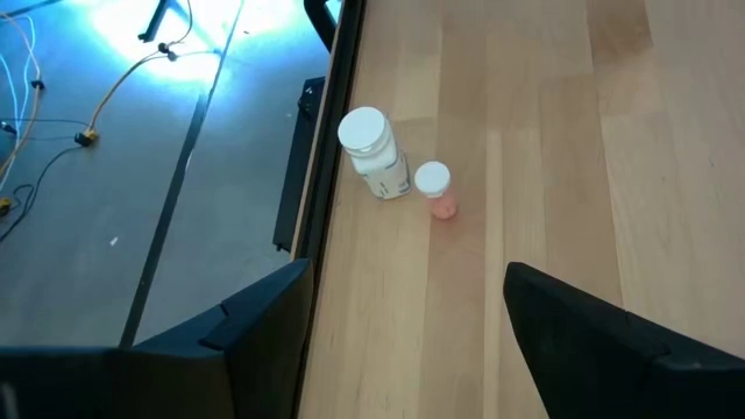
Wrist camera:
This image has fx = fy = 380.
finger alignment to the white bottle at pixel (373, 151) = 0.013 m to the left, 0.000 m up
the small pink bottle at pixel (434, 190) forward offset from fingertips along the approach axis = 0.170 m
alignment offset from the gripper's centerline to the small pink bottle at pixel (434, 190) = 0.033 m to the right, 0.024 m down
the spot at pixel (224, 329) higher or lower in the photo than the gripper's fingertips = lower
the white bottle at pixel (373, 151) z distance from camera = 0.291 m
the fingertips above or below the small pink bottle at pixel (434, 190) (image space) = below
